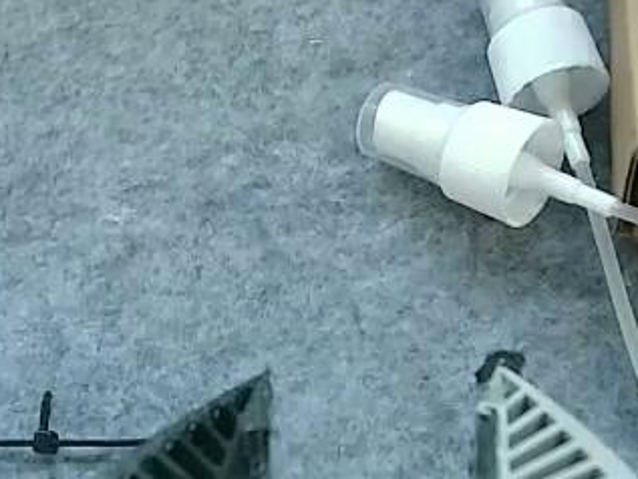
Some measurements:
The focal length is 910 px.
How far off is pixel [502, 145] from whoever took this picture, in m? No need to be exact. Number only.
0.18

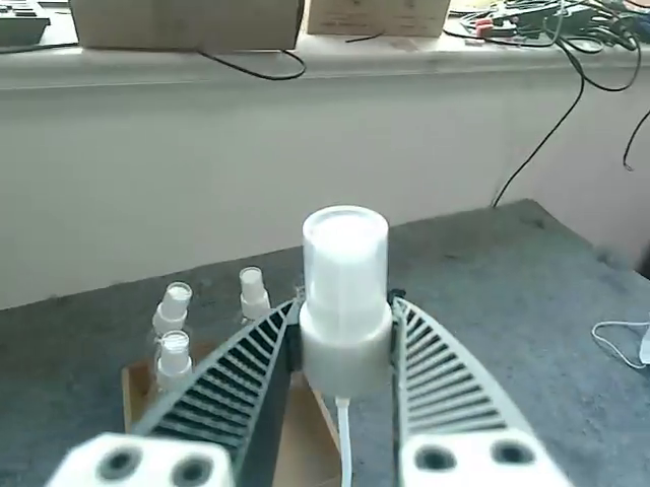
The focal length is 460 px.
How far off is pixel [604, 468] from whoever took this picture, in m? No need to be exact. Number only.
0.41

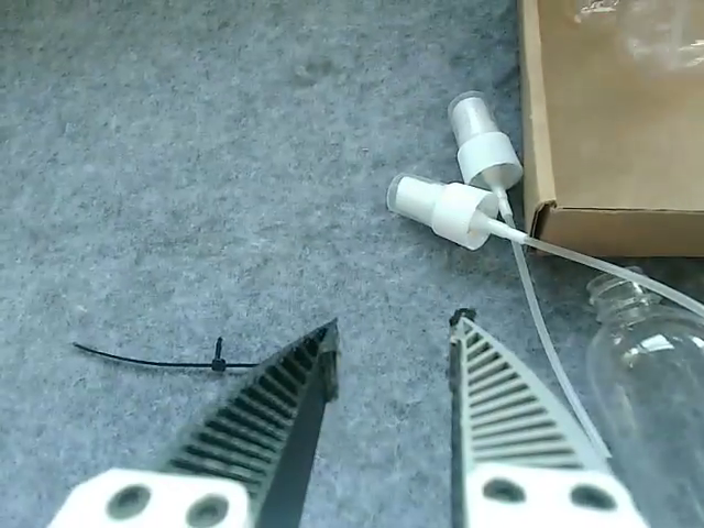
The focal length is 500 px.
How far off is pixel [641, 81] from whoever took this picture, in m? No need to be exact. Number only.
0.21

